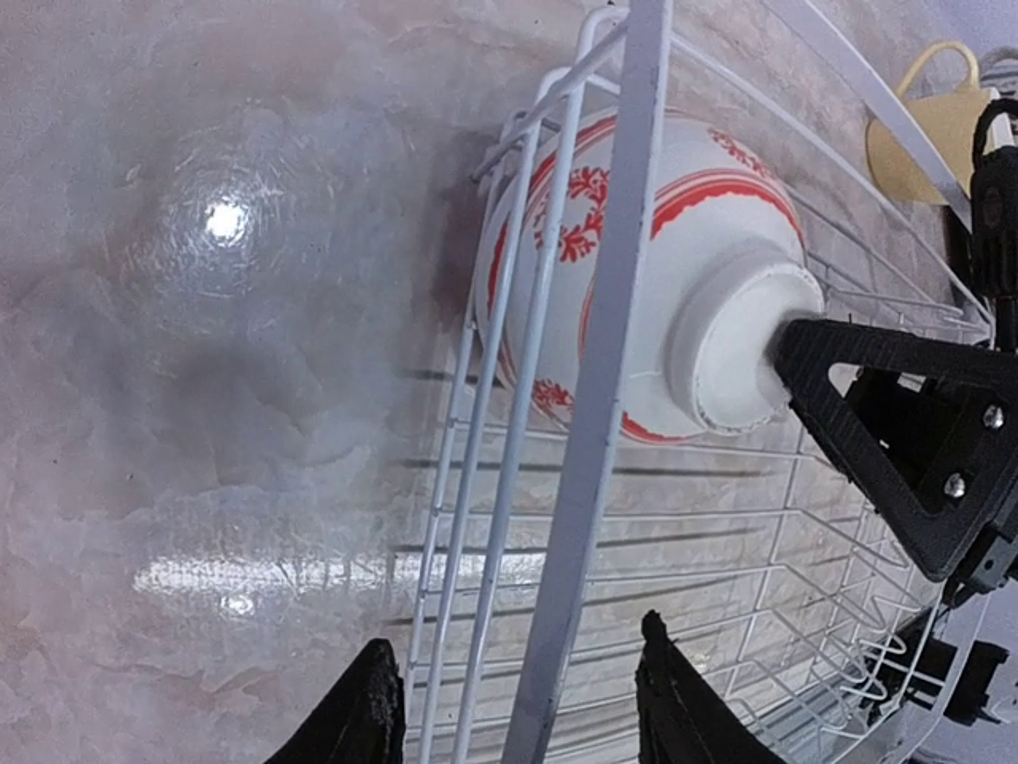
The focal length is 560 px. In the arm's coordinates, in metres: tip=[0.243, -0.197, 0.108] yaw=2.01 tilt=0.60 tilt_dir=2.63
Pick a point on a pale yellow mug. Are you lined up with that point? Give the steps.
Pale yellow mug: pixel (948, 115)
Going straight down, the gripper lands at: (366, 505)
Offset right in the image ≈ 0.335 m
Offset up in the image ≈ 0.195 m
Image right, in the arm's axes = (cos(yaw), sin(yaw)) = (cos(2.01), sin(2.01)) = (-0.425, 0.905)
Image up, in the arm's axes = (-sin(yaw), cos(yaw)) = (-0.905, -0.425)
Move = offset right × image right + offset up × image up = 0.335 × (-0.425, 0.905) + 0.195 × (-0.905, -0.425) = (-0.319, 0.220) m
Goal = tip + move = (0.243, -0.197) + (-0.319, 0.220) = (-0.076, 0.023) m
Length of the move = √((-0.319)² + 0.220²) = 0.388 m
Lined up (within 0.02 m)? 0.388 ≥ 0.02, so no
